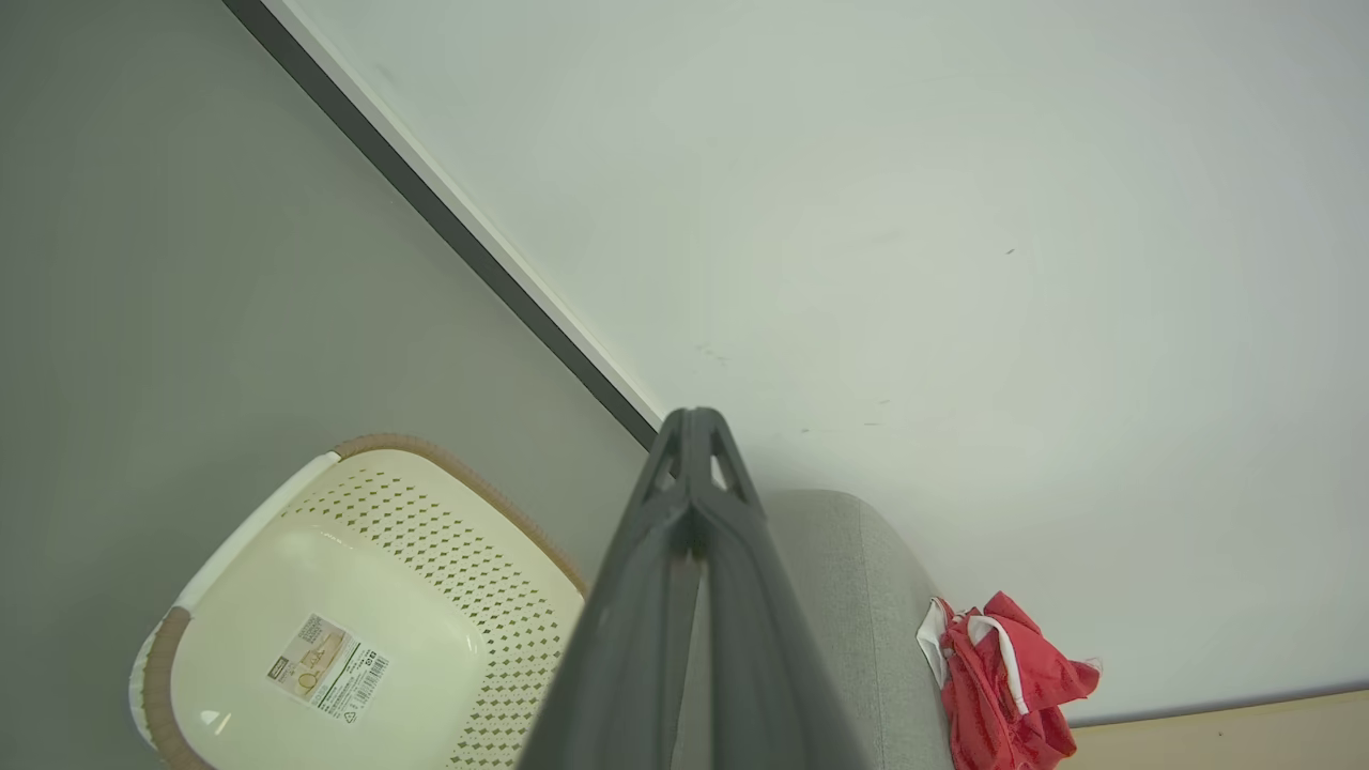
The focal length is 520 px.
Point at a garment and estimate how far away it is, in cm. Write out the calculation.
Position in the image: (1005, 675)
Edges: (937, 681), (1097, 681)
Apparent span = 1097 − 937 = 160 px
True span ≈ 17.4 cm
Distance = focal length × true span ÷ apparent span = 520 × 17.4 ÷ 160 = 56.5 cm
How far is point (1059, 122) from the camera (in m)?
0.491
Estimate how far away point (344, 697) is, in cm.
41.4
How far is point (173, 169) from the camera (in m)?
0.433
